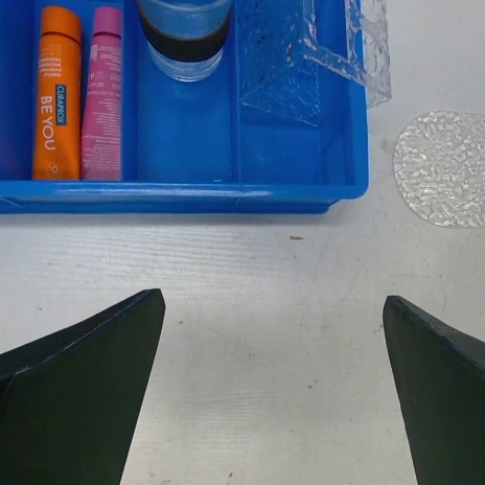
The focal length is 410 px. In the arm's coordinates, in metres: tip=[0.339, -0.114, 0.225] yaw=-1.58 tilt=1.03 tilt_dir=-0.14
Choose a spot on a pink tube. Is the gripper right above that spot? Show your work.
Pink tube: pixel (100, 136)
Spot straight below the gripper: (229, 306)
Offset right in the picture ≈ -0.107 m
Offset up in the picture ≈ 0.130 m
Picture right, in the arm's axes = (cos(yaw), sin(yaw)) = (cos(-1.58), sin(-1.58)) = (-0.009, -1.000)
Picture up, in the arm's axes = (-sin(yaw), cos(yaw)) = (1.000, -0.009)
Move = offset right * picture right + offset up * picture up = -0.107 * (-0.009, -1.000) + 0.130 * (1.000, -0.009) = (0.131, 0.106) m
New position = tip + move = (0.339, -0.114) + (0.131, 0.106) = (0.470, -0.008) m
Length of the move = sqrt(0.131^2 + 0.106^2) = 0.169 m
Lined up (within 0.02 m)? 0.169 >= 0.02, so no
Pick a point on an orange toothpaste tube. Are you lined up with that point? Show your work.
Orange toothpaste tube: pixel (59, 73)
Spot straight below the gripper: (229, 306)
Offset right in the picture ≈ -0.139 m
Offset up in the picture ≈ 0.174 m
Picture right, in the arm's axes = (cos(yaw), sin(yaw)) = (cos(-1.58), sin(-1.58)) = (-0.009, -1.000)
Picture up, in the arm's axes = (-sin(yaw), cos(yaw)) = (1.000, -0.009)
Move = offset right * picture right + offset up * picture up = -0.139 * (-0.009, -1.000) + 0.174 * (1.000, -0.009) = (0.175, 0.137) m
New position = tip + move = (0.339, -0.114) + (0.175, 0.137) = (0.514, 0.023) m
Length of the move = sqrt(0.175^2 + 0.137^2) = 0.222 m
Lined up (within 0.02 m)? 0.222 >= 0.02, so no
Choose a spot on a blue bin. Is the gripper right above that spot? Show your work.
Blue bin: pixel (202, 152)
Spot straight below the gripper: (229, 306)
Offset right in the picture ≈ -0.029 m
Offset up in the picture ≈ 0.134 m
Picture right, in the arm's axes = (cos(yaw), sin(yaw)) = (cos(-1.58), sin(-1.58)) = (-0.009, -1.000)
Picture up, in the arm's axes = (-sin(yaw), cos(yaw)) = (1.000, -0.009)
Move = offset right * picture right + offset up * picture up = -0.029 * (-0.009, -1.000) + 0.134 * (1.000, -0.009) = (0.134, 0.028) m
New position = tip + move = (0.339, -0.114) + (0.134, 0.028) = (0.473, -0.086) m
Length of the move = sqrt(0.134^2 + 0.028^2) = 0.137 m
Lined up (within 0.02 m)? 0.137 >= 0.02, so no
